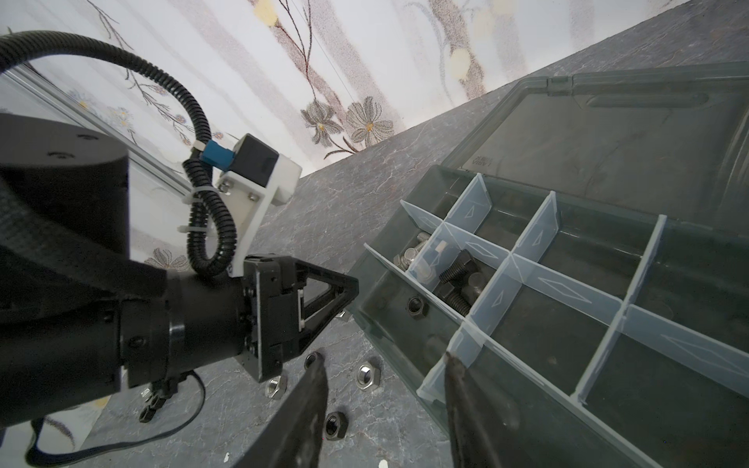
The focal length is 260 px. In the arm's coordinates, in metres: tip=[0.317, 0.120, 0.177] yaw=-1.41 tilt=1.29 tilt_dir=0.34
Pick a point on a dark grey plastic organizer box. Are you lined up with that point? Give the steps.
Dark grey plastic organizer box: pixel (573, 356)
Spot straight below the gripper: (499, 437)
Offset right in the picture ≈ 0.066 m
Offset up in the picture ≈ 0.041 m
Picture right, in the arm's axes = (cos(yaw), sin(yaw)) = (cos(-1.41), sin(-1.41)) = (0.160, -0.987)
Picture up, in the arm's axes = (-sin(yaw), cos(yaw)) = (0.987, 0.160)
Move = offset right × picture right + offset up × picture up = 0.066 × (0.160, -0.987) + 0.041 × (0.987, 0.160) = (0.051, -0.059) m
Goal = tip + move = (0.317, 0.120) + (0.051, -0.059) = (0.368, 0.061) m
Distance to move = √(0.051² + (-0.059)²) = 0.078 m
Lined up (within 0.02 m)? 0.078 ≥ 0.02, so no
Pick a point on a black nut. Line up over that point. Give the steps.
Black nut: pixel (336, 423)
Spot straight below the gripper: (499, 437)
Offset right in the picture ≈ -0.153 m
Offset up in the picture ≈ 0.022 m
Picture right, in the arm's axes = (cos(yaw), sin(yaw)) = (cos(-1.41), sin(-1.41)) = (0.160, -0.987)
Picture up, in the arm's axes = (-sin(yaw), cos(yaw)) = (0.987, 0.160)
Move = offset right × picture right + offset up × picture up = -0.153 × (0.160, -0.987) + 0.022 × (0.987, 0.160) = (-0.003, 0.155) m
Goal = tip + move = (0.317, 0.120) + (-0.003, 0.155) = (0.314, 0.275) m
Distance to move = √((-0.003)² + 0.155²) = 0.155 m
Lined up to begin with (within 0.02 m)? 0.155 ≥ 0.02, so no
